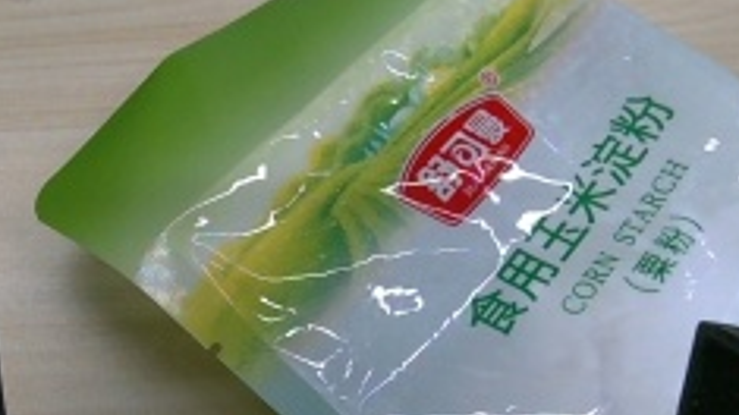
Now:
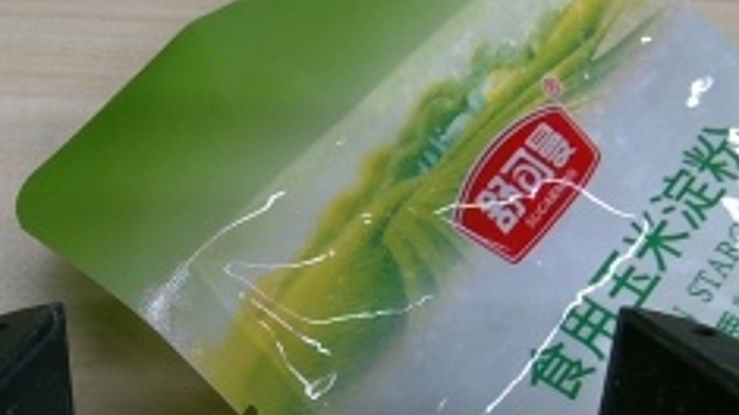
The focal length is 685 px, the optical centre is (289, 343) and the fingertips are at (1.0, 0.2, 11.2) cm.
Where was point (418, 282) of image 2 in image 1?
[363, 245]
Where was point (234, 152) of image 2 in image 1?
[205, 151]
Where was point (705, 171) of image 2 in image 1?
[630, 135]
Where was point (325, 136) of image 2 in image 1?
[277, 133]
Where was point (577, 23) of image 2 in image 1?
[512, 23]
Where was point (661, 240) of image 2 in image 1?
[591, 197]
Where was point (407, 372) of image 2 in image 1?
[355, 317]
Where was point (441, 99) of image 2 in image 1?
[384, 96]
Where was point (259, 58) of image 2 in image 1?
[226, 78]
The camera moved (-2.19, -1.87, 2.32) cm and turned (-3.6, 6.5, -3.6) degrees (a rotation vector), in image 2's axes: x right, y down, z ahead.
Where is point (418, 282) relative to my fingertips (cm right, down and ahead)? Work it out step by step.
In image 1: (363, 245)
Lens distortion: small
Corrected for the turn = (363, 245) rotated by (3.6, -6.5, 3.6) degrees = (293, 204)
Parallax in x = 293 − 418 = -125 px
Pixels from centre = 293 − 289 = 4 px
Depth = (focal length × move right − pixels from centre × move ahead) ÷ parallax = (685 × (-2.19) − 4 × 2.32) ÷ (-125) = (-1500.15 − 9.28) ÷ (-125) = -1509.43 ÷ (-125) = 12.1 cm
Right of the camera = (x − centre x) × depth ÷ focal length = (418 − 289) × 12.1 ÷ 685 = 2.3 cm
Down from the camera = (y − centre y) × depth ÷ focal length = (282 − 343) × 12.1 ÷ 685 = -1.1 cm
Offset = (right, down, depth) − fingertips = (2.3, -1.1, 12.1) − (1.0, 0.2, 11.2) = (1.3, -1.3, 0.9) cm
Between the fingers? maybe
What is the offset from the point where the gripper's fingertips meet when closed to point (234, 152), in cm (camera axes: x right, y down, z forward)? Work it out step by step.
In image 1: (205, 151)
Lens distortion: small
Corrected for the turn = (205, 151) rotated by (3.6, -6.5, 3.6) degrees = (136, 92)
Parallax in x = 136 − 234 = -98 px
Pixels from centre = 136 − 289 = -153 px
Depth = (focal length × move right − pixels from centre × move ahead) ÷ parallax = (685 × (-2.19) − (-153) × 2.32) ÷ (-98) = (-1500.15 − (-354.96)) ÷ (-98) = -1145.19 ÷ (-98) = 11.7 cm
Right of the camera = (x − centre x) × depth ÷ focal length = (234 − 289) × 11.7 ÷ 685 = -0.9 cm
Down from the camera = (y − centre y) × depth ÷ focal length = (152 − 343) × 11.7 ÷ 685 = -3.3 cm
Offset = (right, down, depth) − fingertips = (-0.9, -3.3, 11.7) − (1.0, 0.2, 11.2) = (-1.9, -3.5, 0.5) cm
Between the fingers? no
